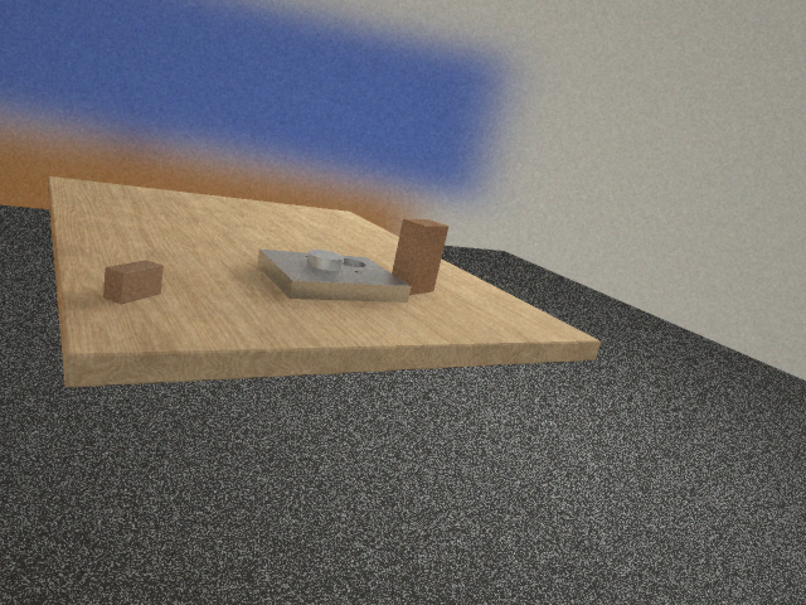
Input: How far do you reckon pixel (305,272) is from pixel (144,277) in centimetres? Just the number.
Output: 20.1
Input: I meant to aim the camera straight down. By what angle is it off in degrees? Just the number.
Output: 74
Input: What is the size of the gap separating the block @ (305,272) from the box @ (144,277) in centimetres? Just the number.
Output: 14.5
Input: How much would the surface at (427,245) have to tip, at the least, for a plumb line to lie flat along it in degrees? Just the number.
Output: 1
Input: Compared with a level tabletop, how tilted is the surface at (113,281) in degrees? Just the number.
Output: 90
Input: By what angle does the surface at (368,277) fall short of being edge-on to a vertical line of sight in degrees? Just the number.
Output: 89
